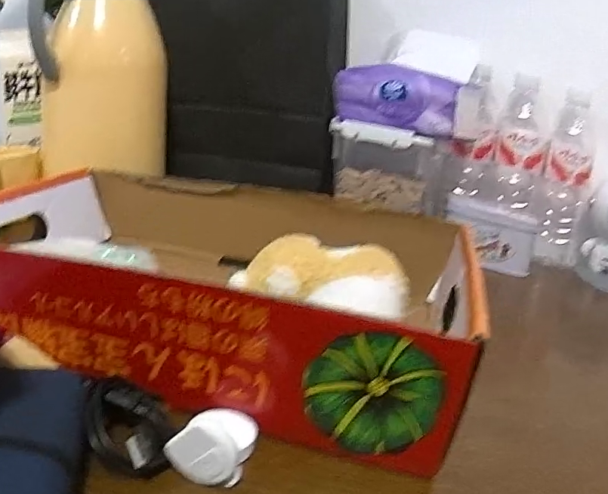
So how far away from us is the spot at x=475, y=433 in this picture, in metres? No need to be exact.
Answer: approximately 0.28 metres
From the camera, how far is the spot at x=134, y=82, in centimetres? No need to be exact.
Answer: approximately 55 centimetres
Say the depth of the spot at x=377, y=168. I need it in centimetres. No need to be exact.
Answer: approximately 61 centimetres
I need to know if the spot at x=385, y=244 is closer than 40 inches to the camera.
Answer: yes
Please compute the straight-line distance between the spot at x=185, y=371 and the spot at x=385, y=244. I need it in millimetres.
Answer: approximately 234 millimetres
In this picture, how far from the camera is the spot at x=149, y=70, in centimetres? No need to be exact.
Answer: approximately 56 centimetres
